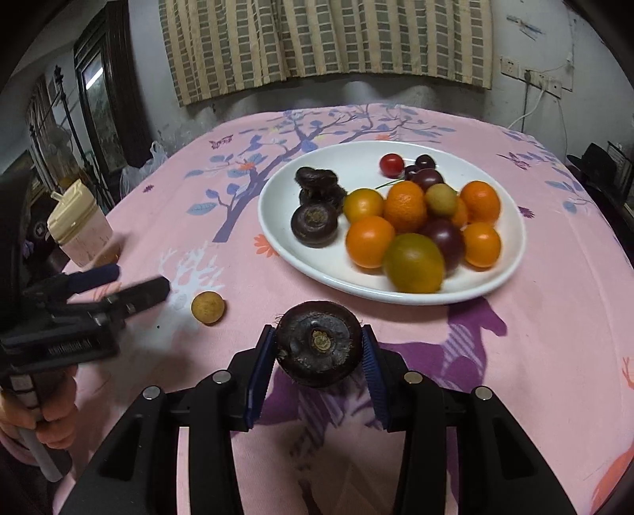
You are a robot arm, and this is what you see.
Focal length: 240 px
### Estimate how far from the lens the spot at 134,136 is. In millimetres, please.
Approx. 977 millimetres.

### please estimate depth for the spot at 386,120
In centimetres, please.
Approx. 42.2 centimetres.

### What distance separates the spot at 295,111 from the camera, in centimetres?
Approx. 54.1 centimetres.

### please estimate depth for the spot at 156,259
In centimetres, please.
Approx. 23.4 centimetres.

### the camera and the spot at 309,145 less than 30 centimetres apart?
No.

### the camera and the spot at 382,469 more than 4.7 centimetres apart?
Yes.

